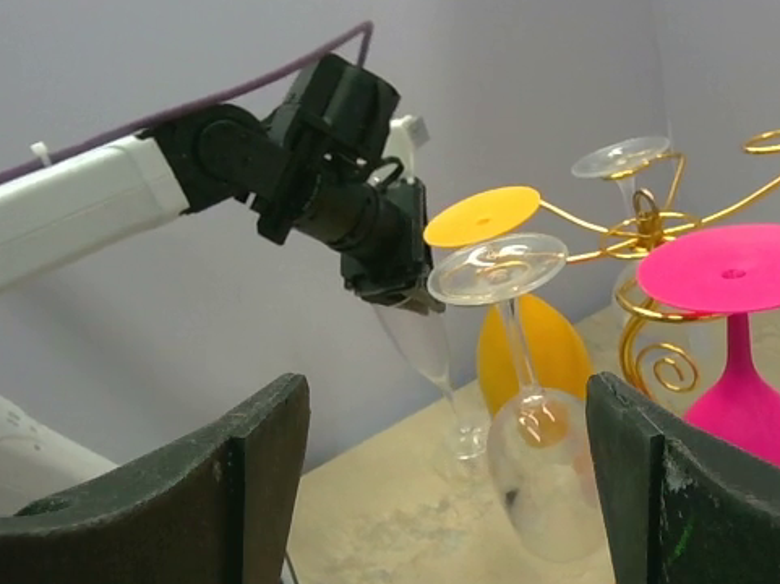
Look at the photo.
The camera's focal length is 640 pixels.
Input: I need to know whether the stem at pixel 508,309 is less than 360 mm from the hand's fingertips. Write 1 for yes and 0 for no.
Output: 1
